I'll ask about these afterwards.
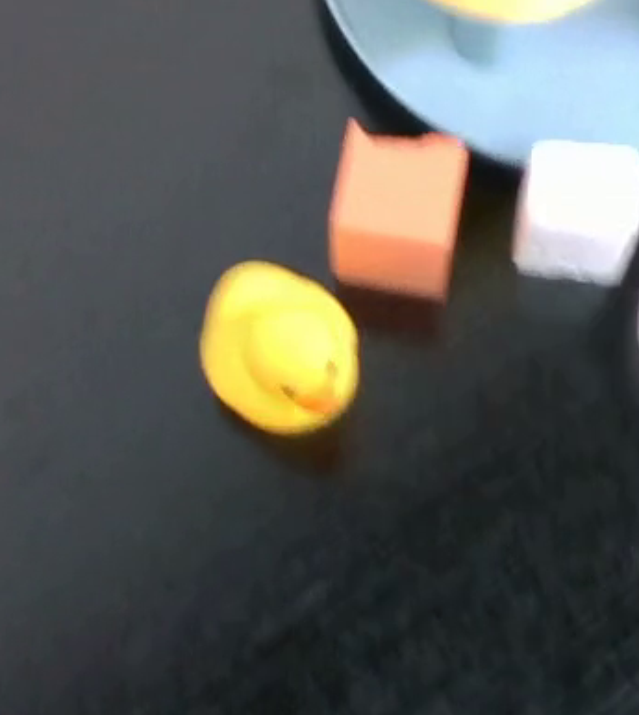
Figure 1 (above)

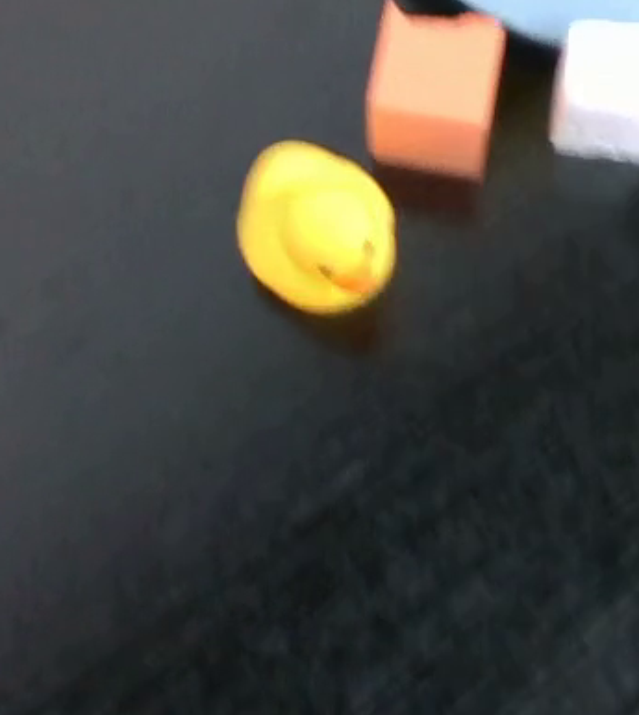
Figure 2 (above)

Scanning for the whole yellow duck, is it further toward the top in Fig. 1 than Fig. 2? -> no
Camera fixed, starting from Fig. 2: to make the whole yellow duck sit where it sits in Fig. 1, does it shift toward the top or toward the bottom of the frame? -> toward the bottom
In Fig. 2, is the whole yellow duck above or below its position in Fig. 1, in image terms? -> above
